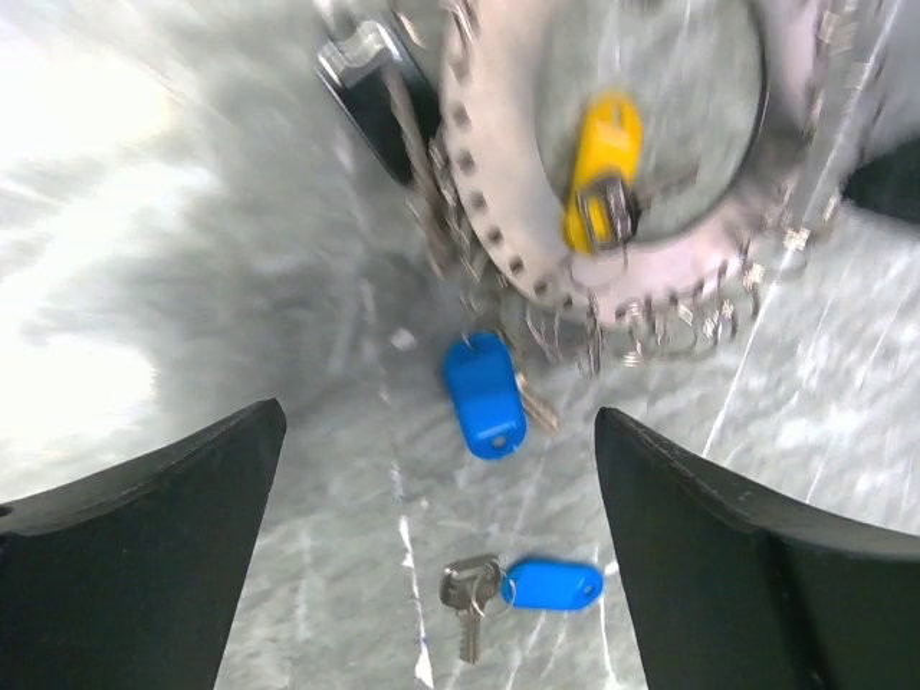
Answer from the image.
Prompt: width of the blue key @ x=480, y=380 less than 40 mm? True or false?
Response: True.

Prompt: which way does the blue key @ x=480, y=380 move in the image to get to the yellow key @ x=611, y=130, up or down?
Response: Up.

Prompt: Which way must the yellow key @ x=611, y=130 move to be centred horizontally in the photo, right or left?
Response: Left.

